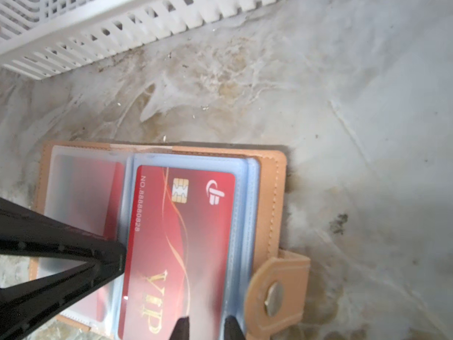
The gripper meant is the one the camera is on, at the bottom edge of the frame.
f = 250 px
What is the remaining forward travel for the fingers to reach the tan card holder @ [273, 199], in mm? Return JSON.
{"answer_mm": 34}

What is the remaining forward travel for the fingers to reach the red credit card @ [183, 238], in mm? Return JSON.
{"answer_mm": 33}

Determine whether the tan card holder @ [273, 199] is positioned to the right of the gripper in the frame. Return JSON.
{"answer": true}

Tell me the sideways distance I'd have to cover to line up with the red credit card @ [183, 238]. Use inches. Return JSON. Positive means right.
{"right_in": -0.5}

